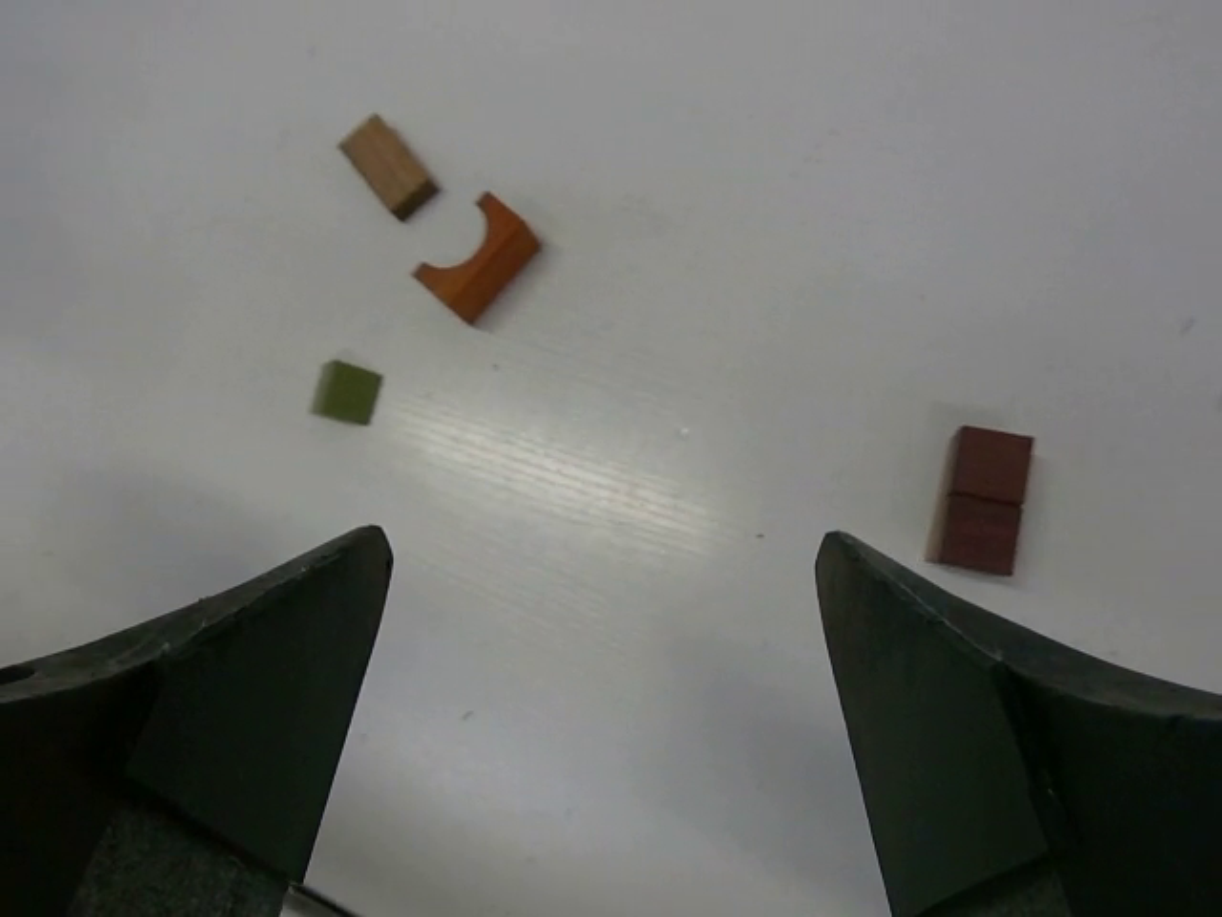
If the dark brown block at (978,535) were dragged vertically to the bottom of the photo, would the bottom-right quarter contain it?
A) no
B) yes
B
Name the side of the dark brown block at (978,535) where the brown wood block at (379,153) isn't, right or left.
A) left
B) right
B
